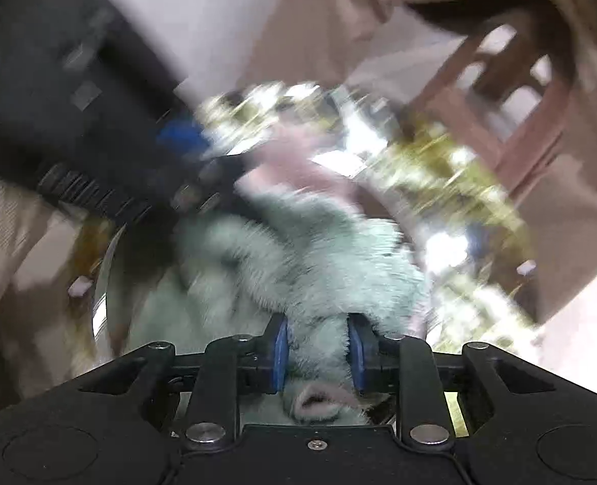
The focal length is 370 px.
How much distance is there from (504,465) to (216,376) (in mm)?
61

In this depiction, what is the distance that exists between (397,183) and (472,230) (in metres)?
0.060

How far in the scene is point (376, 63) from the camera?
0.978 m

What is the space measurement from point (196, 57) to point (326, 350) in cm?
73.0

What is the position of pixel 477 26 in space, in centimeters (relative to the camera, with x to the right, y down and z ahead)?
(31.1, -37.9, 53.5)

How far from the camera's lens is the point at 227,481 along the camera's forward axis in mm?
46

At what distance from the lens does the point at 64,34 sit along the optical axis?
0.262ft

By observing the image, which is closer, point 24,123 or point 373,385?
point 24,123

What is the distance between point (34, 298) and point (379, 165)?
734mm

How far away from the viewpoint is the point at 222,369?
83 millimetres

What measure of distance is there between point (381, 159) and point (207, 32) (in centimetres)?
57.9

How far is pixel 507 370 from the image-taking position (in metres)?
0.080

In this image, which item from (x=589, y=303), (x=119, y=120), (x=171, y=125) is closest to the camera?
(x=119, y=120)

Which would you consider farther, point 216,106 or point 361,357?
point 216,106

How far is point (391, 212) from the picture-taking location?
15.2 centimetres

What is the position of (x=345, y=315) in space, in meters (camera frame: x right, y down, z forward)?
(0.016, 0.026, 0.132)

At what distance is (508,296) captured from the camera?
22.0 cm

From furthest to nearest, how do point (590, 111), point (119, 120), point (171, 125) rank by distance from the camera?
1. point (590, 111)
2. point (171, 125)
3. point (119, 120)

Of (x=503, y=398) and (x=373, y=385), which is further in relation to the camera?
(x=373, y=385)

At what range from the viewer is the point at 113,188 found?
0.294ft

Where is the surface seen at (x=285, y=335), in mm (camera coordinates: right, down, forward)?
(-4, 31, 123)

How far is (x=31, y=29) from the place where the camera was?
0.068 m

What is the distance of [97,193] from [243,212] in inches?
2.87
